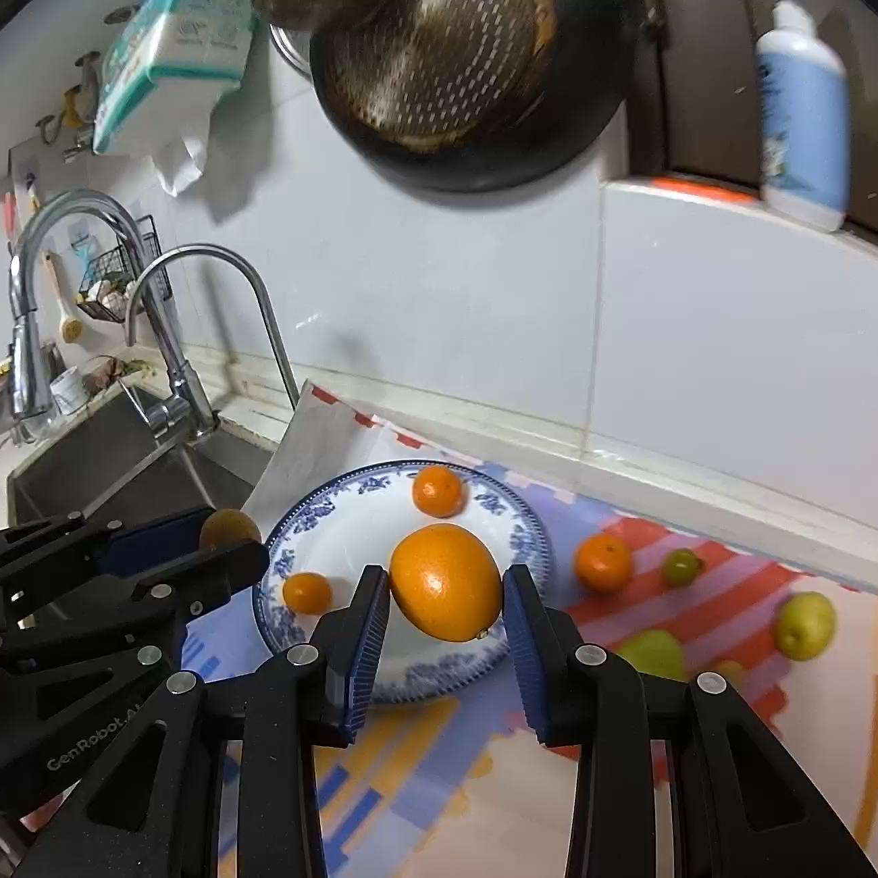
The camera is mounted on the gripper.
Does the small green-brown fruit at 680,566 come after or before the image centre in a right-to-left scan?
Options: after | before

before

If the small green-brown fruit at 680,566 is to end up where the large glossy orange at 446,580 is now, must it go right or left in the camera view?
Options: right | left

left

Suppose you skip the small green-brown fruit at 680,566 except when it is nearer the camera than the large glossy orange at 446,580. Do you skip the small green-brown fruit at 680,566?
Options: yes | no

yes

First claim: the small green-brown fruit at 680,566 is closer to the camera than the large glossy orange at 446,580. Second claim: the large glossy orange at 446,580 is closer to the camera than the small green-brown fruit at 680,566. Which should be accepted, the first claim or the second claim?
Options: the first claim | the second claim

the second claim

